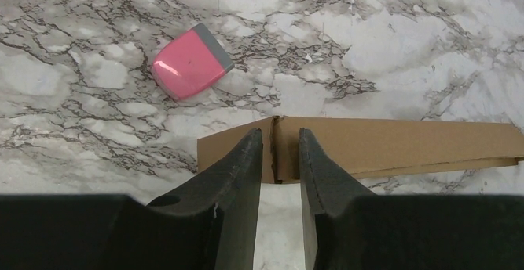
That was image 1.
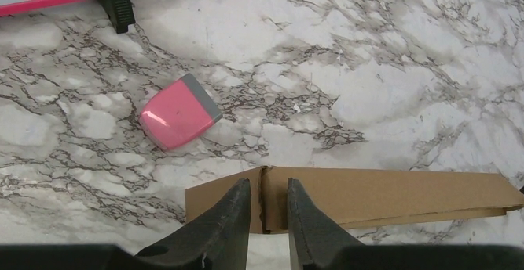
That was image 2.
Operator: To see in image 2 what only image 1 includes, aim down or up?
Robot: down
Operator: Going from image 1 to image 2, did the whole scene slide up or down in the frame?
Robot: down
